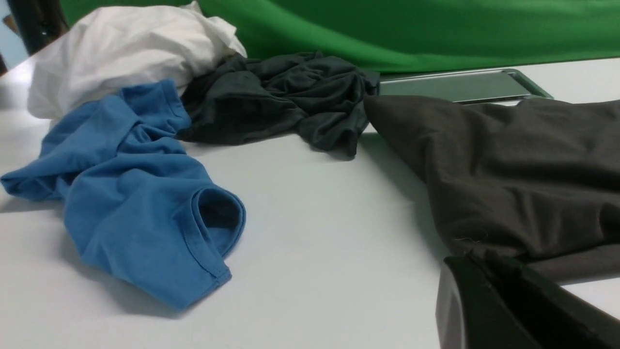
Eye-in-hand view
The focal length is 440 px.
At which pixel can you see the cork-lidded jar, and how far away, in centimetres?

cork-lidded jar not found

So how far away from us is the spot at (577, 277) in this picture in centimetres?

approx. 30.3 centimeters

Locate a dark teal-black garment and estimate the distance from the camera (centimetres).

(276, 97), 49.9 centimeters

At which pixel can you see a white cloth, and how far away, in centimetres?

(126, 46), 48.0 centimeters

Work out which of the spot at (429, 325) and the spot at (360, 175) is closer to the camera.

the spot at (429, 325)

Locate a blue garment and estimate the distance from the camera (centimetres).

(141, 203), 33.9 centimeters

